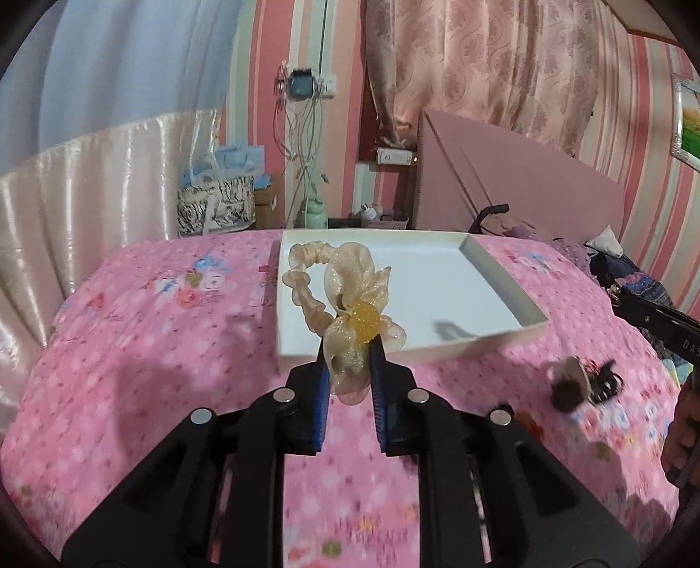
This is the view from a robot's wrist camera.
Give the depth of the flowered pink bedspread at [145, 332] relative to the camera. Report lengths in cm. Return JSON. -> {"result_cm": 24.4}
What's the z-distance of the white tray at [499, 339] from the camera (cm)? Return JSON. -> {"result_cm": 27.0}
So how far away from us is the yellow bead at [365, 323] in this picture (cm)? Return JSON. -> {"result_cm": 12.1}
